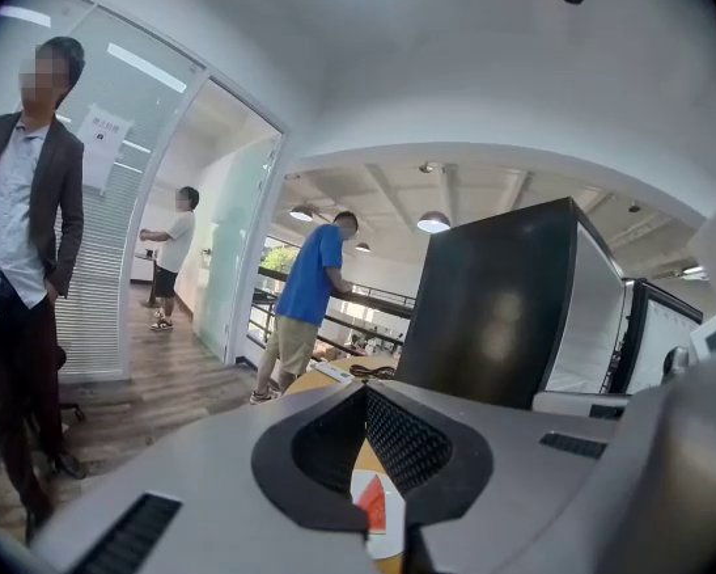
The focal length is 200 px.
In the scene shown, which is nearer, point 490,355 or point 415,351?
point 490,355

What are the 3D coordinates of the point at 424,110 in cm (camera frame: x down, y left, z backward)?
(-137.7, -51.6, -119.3)

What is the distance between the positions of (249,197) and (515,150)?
7.137ft

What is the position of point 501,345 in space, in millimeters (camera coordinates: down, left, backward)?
(77, -189, -221)

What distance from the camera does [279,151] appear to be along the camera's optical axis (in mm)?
1590

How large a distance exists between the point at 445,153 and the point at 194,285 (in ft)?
9.95

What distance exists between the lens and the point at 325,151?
1593 millimetres

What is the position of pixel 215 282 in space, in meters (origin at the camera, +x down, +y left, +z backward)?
(-0.045, 1.482, -1.811)

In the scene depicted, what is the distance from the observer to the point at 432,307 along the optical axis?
1.308 ft

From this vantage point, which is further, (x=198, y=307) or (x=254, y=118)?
(x=198, y=307)

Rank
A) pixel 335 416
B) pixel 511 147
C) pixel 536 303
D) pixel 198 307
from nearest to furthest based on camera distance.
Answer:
pixel 335 416
pixel 536 303
pixel 511 147
pixel 198 307

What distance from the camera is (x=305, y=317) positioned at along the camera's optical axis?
1.16 meters

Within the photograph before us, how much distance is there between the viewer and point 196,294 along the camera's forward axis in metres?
2.01

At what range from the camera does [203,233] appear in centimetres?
205.3

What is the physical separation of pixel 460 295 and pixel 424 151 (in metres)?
1.38

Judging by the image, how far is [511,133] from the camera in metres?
0.89

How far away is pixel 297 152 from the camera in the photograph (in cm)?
176.0

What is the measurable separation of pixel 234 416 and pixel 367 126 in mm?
1976

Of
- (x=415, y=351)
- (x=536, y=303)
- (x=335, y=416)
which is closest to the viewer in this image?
(x=335, y=416)

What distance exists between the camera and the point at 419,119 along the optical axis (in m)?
1.21

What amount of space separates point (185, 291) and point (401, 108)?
335.3 cm

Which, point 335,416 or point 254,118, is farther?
point 254,118

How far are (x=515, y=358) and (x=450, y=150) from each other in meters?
1.46
